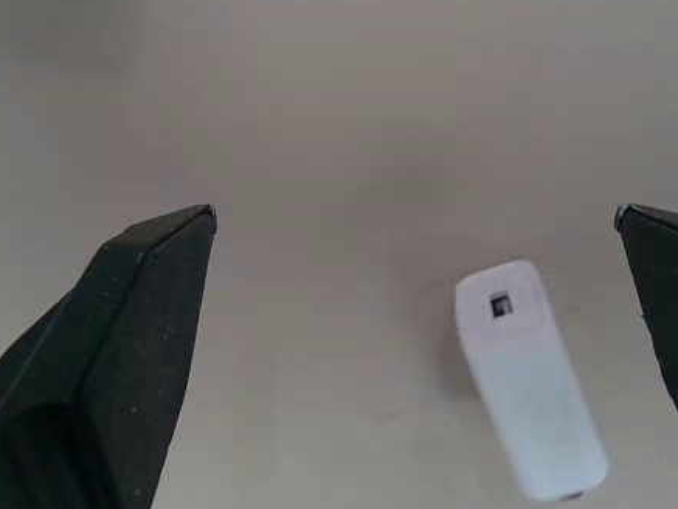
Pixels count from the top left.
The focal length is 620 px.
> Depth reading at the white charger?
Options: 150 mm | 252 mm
150 mm
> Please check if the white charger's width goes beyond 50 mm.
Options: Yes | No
No
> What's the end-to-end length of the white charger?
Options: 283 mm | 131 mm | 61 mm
61 mm
